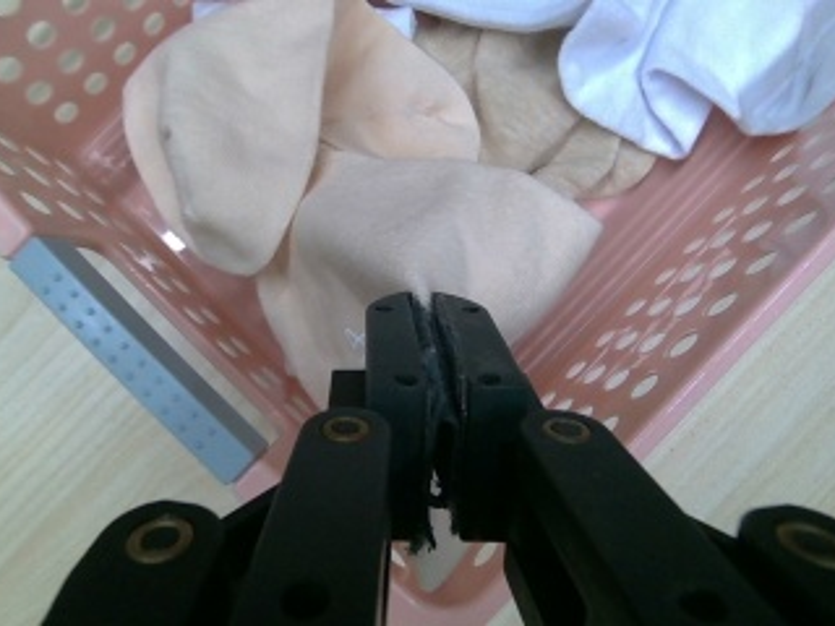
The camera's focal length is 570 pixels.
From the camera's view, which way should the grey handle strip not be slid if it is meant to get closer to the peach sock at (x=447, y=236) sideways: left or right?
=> Left
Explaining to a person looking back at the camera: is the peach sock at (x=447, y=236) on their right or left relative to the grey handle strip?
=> Left
